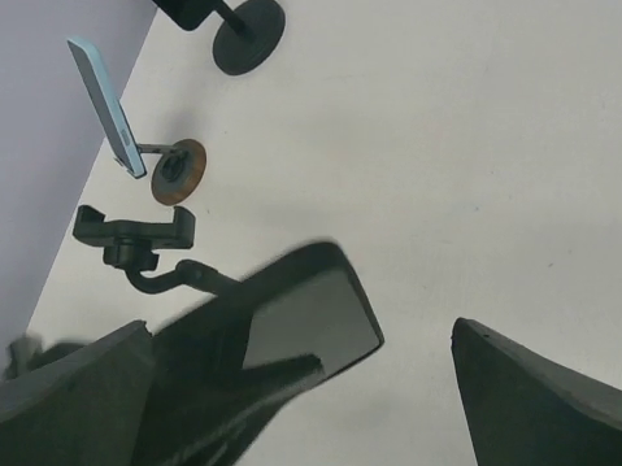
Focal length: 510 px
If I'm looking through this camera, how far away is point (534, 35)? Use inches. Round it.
18
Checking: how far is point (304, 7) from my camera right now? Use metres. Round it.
0.66
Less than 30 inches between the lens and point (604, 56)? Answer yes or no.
Yes
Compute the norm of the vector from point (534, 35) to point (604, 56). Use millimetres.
66
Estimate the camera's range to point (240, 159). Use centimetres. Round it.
61
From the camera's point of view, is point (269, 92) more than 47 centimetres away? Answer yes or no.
Yes
